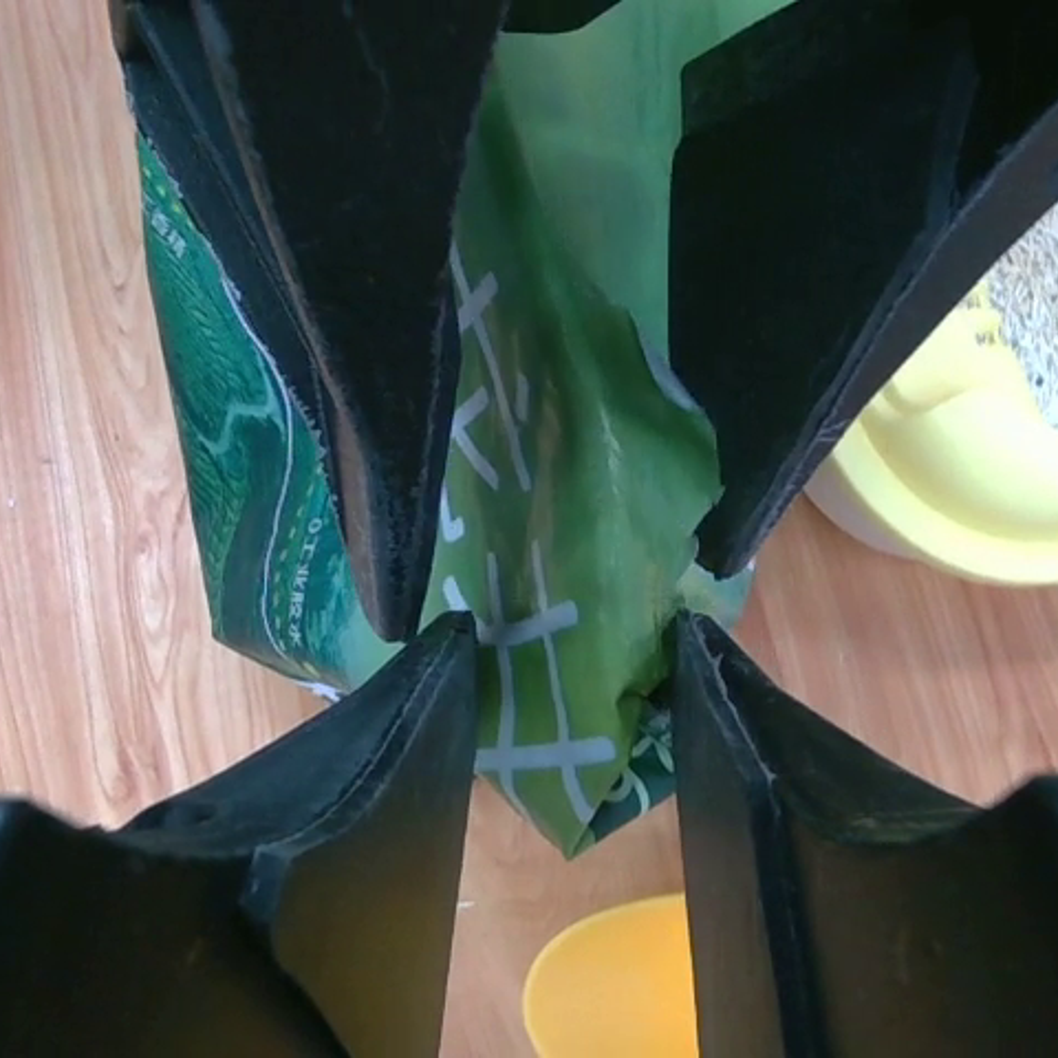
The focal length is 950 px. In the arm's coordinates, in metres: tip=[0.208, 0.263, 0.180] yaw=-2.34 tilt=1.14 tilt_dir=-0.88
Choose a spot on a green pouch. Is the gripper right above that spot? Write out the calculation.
Green pouch: pixel (583, 441)
Where the gripper would land: (532, 638)
Error right in the image ~ 0.000 m
Error up in the image ~ 0.021 m
Image right, in the arm's axes = (cos(yaw), sin(yaw)) = (cos(-2.34), sin(-2.34)) = (-0.696, -0.718)
Image up, in the arm's axes = (-sin(yaw), cos(yaw)) = (0.718, -0.696)
Move = error right * image right + error up * image up = 0.000 * (-0.696, -0.718) + 0.021 * (0.718, -0.696) = (0.015, -0.015) m
Target = tip + move = (0.208, 0.263) + (0.015, -0.015) = (0.223, 0.248) m
Distance to move = sqrt(0.015**2 + (-0.015)**2) = 0.021 m
Lined up (within 0.02 m)? 0.021 >= 0.02, so no
